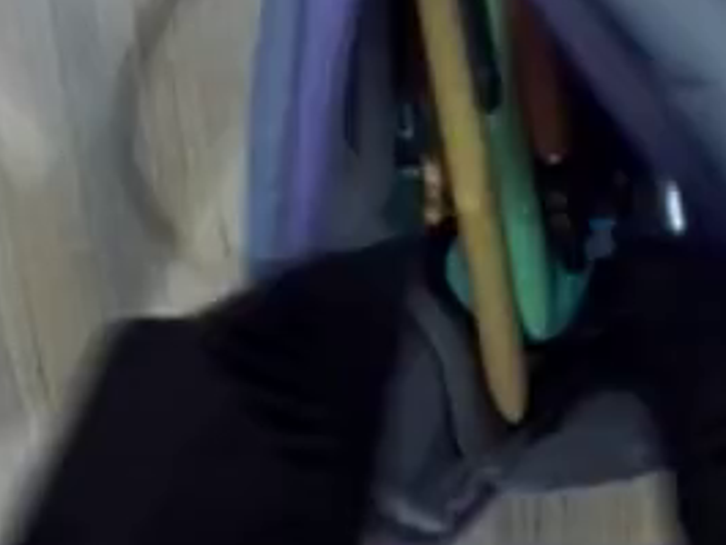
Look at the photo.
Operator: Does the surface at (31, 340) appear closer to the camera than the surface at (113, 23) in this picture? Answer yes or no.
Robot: No.
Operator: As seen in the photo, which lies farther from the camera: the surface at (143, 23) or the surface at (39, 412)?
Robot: The surface at (39, 412).
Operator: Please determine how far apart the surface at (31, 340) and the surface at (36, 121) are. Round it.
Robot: 3 inches.
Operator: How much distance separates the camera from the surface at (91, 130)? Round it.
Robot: 11 inches.
